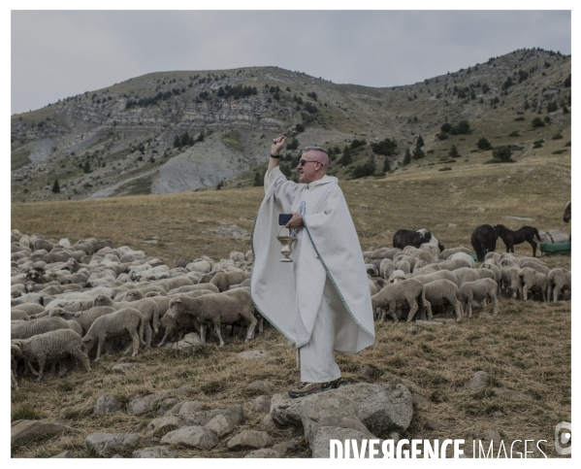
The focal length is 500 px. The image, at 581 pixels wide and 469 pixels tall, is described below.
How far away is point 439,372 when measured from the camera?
6441 mm

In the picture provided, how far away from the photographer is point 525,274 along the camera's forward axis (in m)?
11.7

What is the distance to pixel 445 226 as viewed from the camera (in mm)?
30428

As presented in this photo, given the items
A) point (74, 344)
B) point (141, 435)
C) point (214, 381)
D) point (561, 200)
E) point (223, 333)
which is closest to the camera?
point (141, 435)

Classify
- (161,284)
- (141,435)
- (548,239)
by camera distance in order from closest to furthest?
(141,435) < (161,284) < (548,239)

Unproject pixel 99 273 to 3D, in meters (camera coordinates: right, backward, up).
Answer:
(-5.46, -14.39, -1.11)

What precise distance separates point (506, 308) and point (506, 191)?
33.2 metres

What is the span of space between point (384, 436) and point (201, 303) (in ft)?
15.9

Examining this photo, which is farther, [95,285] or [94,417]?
[95,285]

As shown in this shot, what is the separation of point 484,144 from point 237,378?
73617 millimetres

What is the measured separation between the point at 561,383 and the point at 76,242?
20314 millimetres

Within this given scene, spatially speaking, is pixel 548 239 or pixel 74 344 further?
pixel 548 239

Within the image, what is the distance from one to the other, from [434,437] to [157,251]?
683 inches

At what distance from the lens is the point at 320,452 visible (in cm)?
406

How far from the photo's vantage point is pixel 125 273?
14920 mm

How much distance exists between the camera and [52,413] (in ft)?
19.6

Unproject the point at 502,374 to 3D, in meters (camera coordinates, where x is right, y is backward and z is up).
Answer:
(2.71, -6.41, -1.78)

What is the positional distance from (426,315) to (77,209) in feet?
81.0

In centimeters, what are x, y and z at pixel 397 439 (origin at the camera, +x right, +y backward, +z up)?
(100, -474, -192)

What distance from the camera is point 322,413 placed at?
455cm

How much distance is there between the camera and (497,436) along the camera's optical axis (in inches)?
183

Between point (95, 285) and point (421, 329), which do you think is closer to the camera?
point (421, 329)

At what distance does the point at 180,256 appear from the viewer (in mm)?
19802
